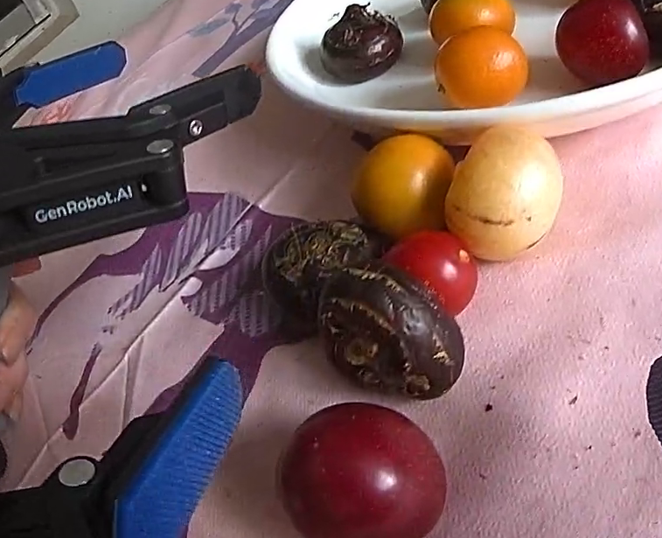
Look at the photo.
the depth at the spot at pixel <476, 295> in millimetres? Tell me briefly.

Somewhere near 168 millimeters.

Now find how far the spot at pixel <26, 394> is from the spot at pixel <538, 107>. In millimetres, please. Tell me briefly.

About 253 millimeters apart.

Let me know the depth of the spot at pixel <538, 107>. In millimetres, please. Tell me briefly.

Roughly 154 millimeters.

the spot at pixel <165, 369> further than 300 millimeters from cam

Nope.

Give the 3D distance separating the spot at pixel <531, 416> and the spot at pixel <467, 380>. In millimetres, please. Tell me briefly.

23 millimeters

